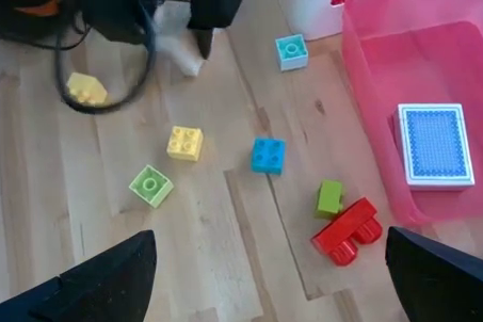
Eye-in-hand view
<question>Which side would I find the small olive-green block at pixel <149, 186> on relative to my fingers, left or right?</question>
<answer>Left</answer>
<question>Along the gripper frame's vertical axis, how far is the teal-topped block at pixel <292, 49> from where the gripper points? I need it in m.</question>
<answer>Up by 0.065 meters</answer>
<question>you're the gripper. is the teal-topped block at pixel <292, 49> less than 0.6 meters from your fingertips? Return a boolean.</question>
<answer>True</answer>
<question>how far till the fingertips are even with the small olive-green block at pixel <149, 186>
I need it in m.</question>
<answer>0.249 meters</answer>
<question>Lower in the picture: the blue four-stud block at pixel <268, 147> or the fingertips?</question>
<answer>The fingertips</answer>
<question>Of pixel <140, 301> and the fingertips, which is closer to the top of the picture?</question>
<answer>The fingertips</answer>
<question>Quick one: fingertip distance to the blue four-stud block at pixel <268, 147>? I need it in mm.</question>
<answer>265 millimeters</answer>
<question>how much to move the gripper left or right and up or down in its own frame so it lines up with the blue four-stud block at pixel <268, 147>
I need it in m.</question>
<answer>Right by 0.011 meters, down by 0.033 meters</answer>
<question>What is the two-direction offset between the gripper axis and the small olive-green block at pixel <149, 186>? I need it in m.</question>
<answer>Left by 0.114 meters, down by 0.071 meters</answer>
